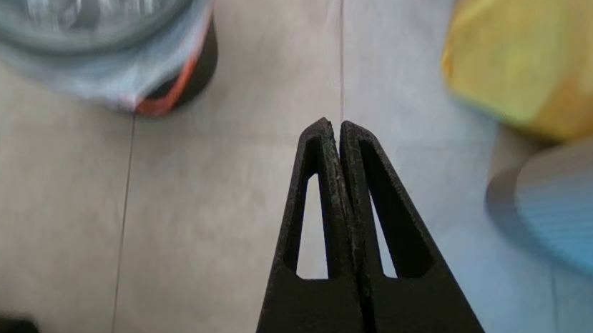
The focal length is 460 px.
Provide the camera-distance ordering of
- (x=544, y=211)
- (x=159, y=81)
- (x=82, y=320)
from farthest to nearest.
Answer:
(x=82, y=320)
(x=544, y=211)
(x=159, y=81)

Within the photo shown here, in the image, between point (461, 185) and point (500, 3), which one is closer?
point (500, 3)

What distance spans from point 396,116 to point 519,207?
0.704 ft

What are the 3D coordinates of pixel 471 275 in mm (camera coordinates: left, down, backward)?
(-253, 158, -654)

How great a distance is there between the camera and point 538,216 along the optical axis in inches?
21.32

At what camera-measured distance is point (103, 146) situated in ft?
2.168

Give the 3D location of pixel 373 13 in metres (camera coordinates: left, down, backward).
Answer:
(-0.120, -0.241, -0.708)

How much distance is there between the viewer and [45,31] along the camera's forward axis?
437 mm

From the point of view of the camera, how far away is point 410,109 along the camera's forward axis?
686 millimetres

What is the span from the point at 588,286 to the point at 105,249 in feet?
2.297

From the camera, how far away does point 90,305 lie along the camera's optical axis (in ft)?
2.034

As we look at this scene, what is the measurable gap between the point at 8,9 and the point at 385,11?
51.3 cm

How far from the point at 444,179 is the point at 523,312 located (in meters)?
0.220

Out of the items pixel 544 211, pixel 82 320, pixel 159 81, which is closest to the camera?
pixel 159 81

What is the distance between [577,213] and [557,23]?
215 mm

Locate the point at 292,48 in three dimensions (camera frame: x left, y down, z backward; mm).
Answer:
(7, -183, -696)

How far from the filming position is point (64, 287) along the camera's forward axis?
2.040 ft

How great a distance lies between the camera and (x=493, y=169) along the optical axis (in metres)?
0.677

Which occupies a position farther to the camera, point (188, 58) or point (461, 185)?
point (461, 185)

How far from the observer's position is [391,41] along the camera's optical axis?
2.303 ft

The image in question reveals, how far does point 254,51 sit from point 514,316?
0.547 m

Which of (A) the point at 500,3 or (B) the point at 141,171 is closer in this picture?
(A) the point at 500,3

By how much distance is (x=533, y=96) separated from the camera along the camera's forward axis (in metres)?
0.565
